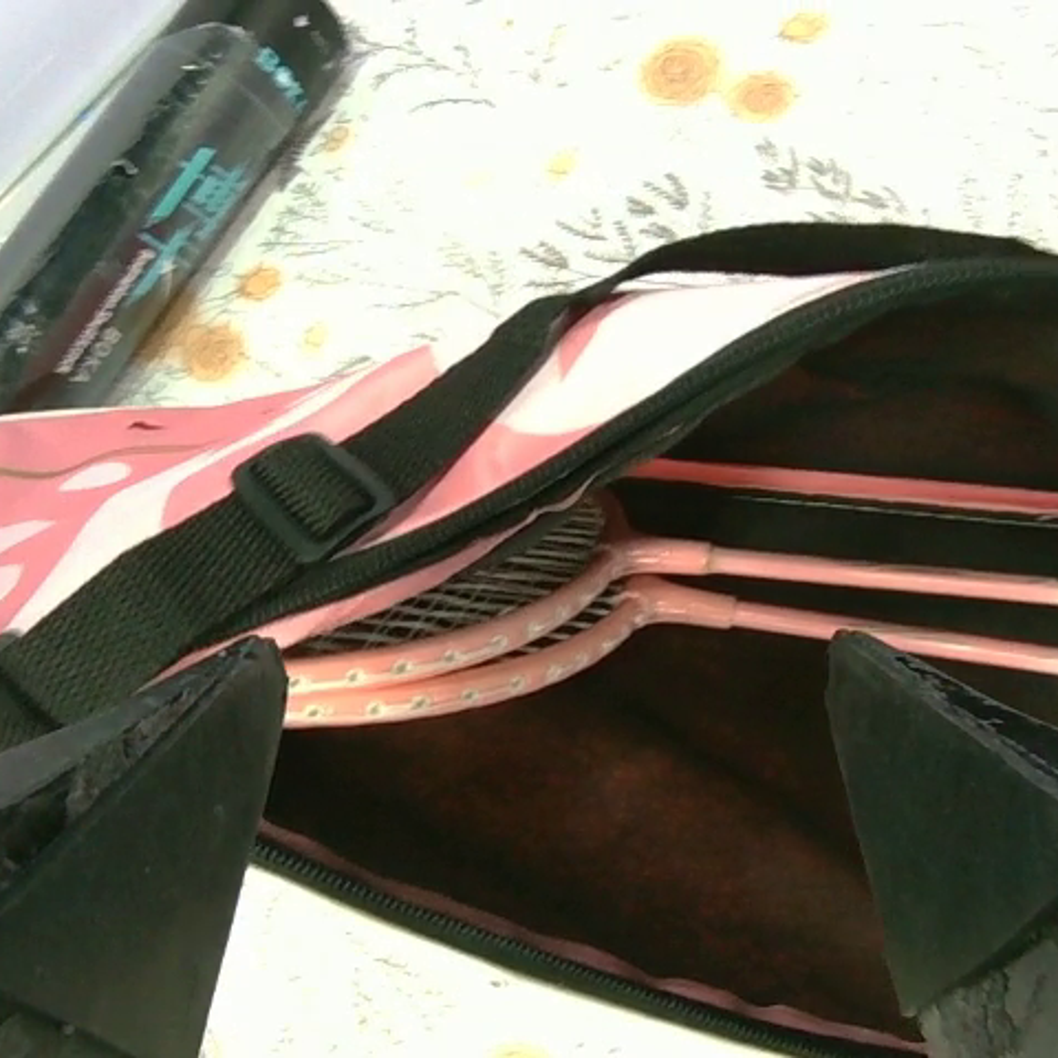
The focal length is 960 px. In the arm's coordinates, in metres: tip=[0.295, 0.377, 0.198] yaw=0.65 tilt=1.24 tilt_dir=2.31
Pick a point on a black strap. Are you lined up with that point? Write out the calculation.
Black strap: at (298, 486)
Going straight down, the gripper lands at: (700, 784)
Offset right in the picture ≈ -0.047 m
Offset up in the picture ≈ 0.033 m
Picture right, in the arm's axes = (cos(yaw), sin(yaw)) = (cos(0.65), sin(0.65)) = (0.796, 0.605)
Picture up, in the arm's axes = (-sin(yaw), cos(yaw)) = (-0.605, 0.796)
Move = offset right · picture right + offset up · picture up = -0.047 · (0.796, 0.605) + 0.033 · (-0.605, 0.796) = (-0.057, -0.002) m
Goal = tip + move = (0.295, 0.377) + (-0.057, -0.002) = (0.238, 0.375) m
Length of the move = √((-0.057)² + (-0.002)²) = 0.057 m
Lined up (within 0.02 m)? 0.057 ≥ 0.02, so no
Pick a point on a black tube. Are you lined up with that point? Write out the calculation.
Black tube: at (144, 210)
Going straight down, the gripper lands at: (700, 784)
Offset right in the picture ≈ -0.215 m
Offset up in the picture ≈ 0.235 m
Picture right, in the arm's axes = (cos(yaw), sin(yaw)) = (cos(0.65), sin(0.65)) = (0.796, 0.605)
Picture up, in the arm's axes = (-sin(yaw), cos(yaw)) = (-0.605, 0.796)
Move = offset right · picture right + offset up · picture up = -0.215 · (0.796, 0.605) + 0.235 · (-0.605, 0.796) = (-0.313, 0.057) m
Goal = tip + move = (0.295, 0.377) + (-0.313, 0.057) = (-0.018, 0.434) m
Length of the move = √((-0.313)² + 0.057²) = 0.318 m
Lined up (within 0.02 m)? 0.318 ≥ 0.02, so no
